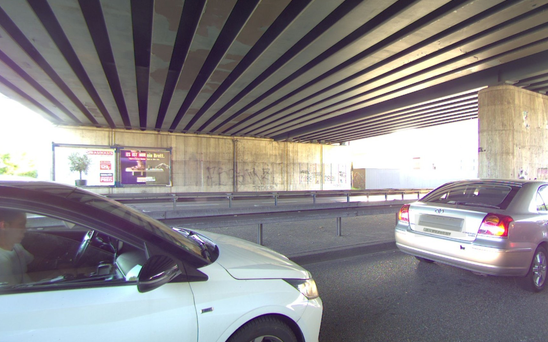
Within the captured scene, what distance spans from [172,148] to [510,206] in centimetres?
2367

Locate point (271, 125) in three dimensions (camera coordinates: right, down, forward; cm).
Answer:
(-19, -348, 2526)

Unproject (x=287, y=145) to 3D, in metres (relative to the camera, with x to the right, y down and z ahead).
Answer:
(1.30, -2.33, 30.49)

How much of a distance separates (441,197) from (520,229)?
969 mm

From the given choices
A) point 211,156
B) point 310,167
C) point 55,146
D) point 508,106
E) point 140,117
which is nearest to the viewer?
point 508,106

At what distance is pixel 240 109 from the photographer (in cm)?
1992

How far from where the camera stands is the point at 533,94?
1333 cm

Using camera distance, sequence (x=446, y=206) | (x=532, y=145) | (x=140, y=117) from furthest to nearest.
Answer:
(x=140, y=117), (x=532, y=145), (x=446, y=206)

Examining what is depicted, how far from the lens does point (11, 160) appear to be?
42168 millimetres

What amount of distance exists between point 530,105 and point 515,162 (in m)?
2.65

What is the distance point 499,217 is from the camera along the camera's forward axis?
13.1 ft

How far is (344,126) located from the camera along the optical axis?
85.1 ft

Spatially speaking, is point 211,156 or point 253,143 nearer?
point 211,156

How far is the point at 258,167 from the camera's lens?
2879 cm

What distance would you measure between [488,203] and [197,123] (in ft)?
69.9

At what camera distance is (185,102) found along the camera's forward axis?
20.3 meters

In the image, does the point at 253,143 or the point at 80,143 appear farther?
the point at 253,143

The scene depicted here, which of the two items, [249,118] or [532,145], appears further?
[249,118]

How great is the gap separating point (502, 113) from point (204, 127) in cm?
1947

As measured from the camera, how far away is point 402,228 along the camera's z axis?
4.84m

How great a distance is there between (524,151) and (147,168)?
22.6 m

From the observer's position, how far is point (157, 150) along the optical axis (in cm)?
2424

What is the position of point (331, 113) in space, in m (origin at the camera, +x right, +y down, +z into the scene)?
(3.60, -3.46, 19.74)
